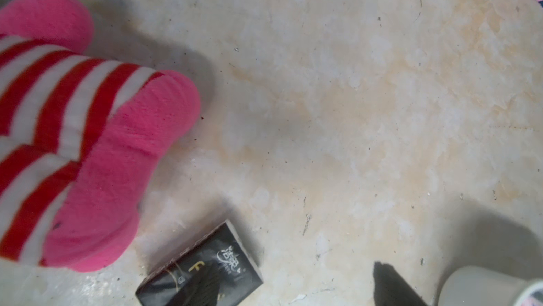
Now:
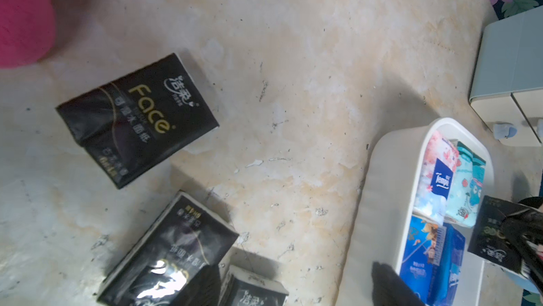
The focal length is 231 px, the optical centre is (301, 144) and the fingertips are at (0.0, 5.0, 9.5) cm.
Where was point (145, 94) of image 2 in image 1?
[201, 269]
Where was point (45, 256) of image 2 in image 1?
out of view
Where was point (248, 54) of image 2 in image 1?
[292, 192]
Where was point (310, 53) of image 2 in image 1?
[355, 175]
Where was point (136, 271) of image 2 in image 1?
out of view
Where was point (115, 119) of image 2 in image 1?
[177, 294]
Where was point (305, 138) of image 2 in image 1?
[350, 264]
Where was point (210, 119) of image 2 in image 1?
[255, 279]
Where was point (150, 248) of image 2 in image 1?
out of view
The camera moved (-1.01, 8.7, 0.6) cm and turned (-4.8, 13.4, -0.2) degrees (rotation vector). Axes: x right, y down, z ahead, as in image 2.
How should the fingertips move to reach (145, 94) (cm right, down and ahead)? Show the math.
In image 1: (201, 269)
Lens distortion: small
Without the rotation = (201, 269) rotated by (4.8, -13.4, 0.2) degrees = (134, 260)
Shift in y = 260 - 94 = 166 px
Pixels from centre = 260 - 144 = 116 px
Depth = (focal length * move down - pixels from centre * move ahead) / shift = (231 * 8.7 - 116 * 0.6) / 166 = (2009.7 - 69.6) / 166 = 1940.1 / 166 = 11.7 cm
Right of the camera = (x - centre x) * depth / focal length = (145 - 301) * 11.7 / 231 = -7.9 cm
Down from the camera = (y - centre y) * depth / focal length = (94 - 144) * 11.7 / 231 = -2.5 cm
Offset = (right, down, depth) - fingertips = (-7.9, -2.5, 11.7) - (0.0, 5.0, 9.5) = (-7.9, -7.5, 2.2) cm
Would closing now pinch that exact spot? no
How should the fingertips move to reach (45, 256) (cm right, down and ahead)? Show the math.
In image 1: out of view, so can't triangulate
Estimated depth: about 12.2 cm
Right of the camera: about -13.6 cm
Down from the camera: about 5.5 cm
Offset = (right, down, depth) - fingertips = (-13.6, 5.5, 12.2) - (0.0, 5.0, 9.5) = (-13.6, 0.5, 2.7) cm
Would closing now pinch that exact spot? no
